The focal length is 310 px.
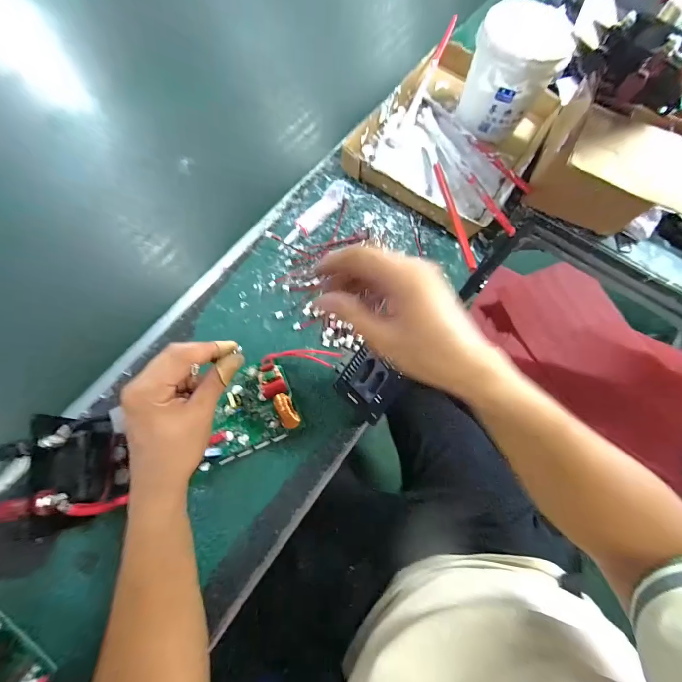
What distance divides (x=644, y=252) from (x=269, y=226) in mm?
549

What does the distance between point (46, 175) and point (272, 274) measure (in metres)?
1.05

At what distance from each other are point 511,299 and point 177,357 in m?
0.96

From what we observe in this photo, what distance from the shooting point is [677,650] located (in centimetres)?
18.6

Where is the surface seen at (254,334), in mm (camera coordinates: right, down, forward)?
(-110, -9, 391)

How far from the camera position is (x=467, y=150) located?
490 mm

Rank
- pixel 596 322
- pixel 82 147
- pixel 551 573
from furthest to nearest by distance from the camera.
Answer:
1. pixel 82 147
2. pixel 596 322
3. pixel 551 573

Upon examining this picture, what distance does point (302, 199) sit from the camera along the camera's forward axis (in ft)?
1.51

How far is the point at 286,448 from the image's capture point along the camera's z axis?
354 mm

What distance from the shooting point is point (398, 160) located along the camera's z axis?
48.2 centimetres

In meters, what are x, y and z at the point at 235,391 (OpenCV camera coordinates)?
(-0.124, 0.059, 0.362)

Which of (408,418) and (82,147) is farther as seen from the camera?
(82,147)

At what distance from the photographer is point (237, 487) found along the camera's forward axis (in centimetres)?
34.3

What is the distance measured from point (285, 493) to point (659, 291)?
1.931 feet

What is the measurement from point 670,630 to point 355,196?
0.52m

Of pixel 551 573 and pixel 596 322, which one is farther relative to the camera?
pixel 596 322

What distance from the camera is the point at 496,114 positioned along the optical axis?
463 mm

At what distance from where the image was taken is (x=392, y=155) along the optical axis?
1.586 feet

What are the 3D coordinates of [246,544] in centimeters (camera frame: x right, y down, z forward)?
(-10.1, 21.8, 32.7)

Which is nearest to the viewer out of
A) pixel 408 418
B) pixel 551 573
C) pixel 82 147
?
pixel 551 573

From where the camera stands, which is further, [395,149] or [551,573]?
[395,149]

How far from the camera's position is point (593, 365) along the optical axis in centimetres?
83.5
